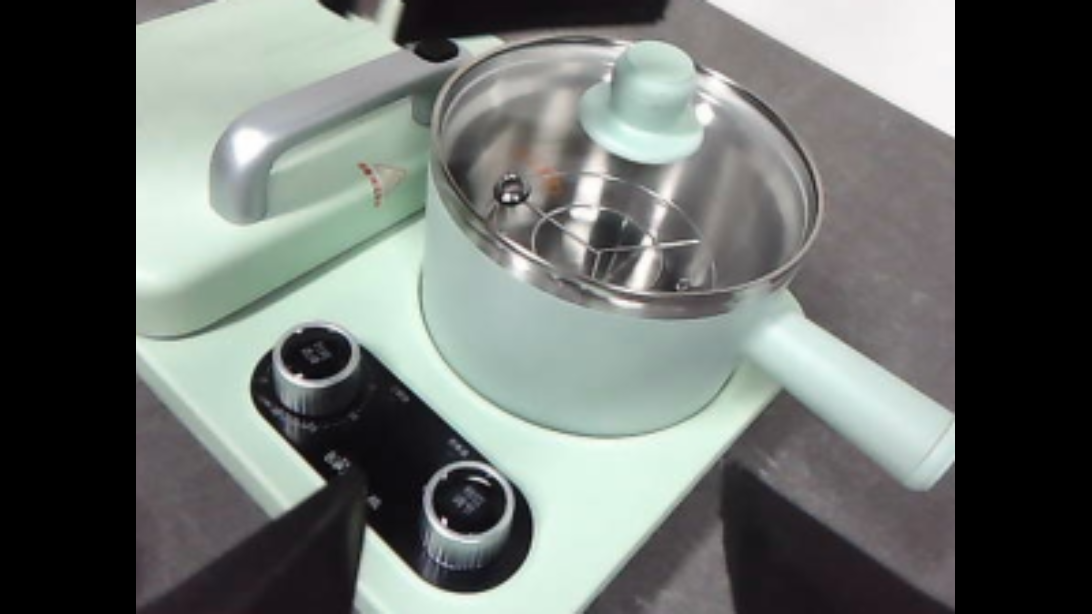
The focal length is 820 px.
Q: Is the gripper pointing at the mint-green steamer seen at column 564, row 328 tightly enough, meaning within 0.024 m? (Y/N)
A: N.
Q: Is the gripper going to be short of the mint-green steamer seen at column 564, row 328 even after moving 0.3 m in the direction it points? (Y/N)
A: N.
